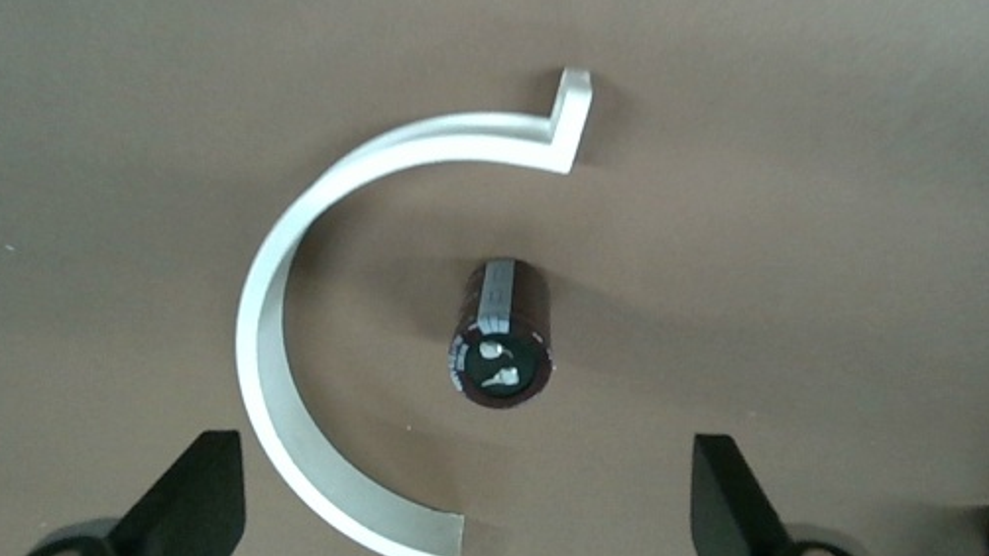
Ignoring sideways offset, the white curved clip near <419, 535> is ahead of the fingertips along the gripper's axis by 10.2cm.
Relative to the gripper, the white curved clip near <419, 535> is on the left.
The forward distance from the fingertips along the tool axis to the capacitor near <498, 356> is 5.3cm.
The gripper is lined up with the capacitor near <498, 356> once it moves 0.5cm right and 1.0cm up.
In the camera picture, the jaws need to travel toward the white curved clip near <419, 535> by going down.
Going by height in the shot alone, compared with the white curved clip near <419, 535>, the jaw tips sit higher.
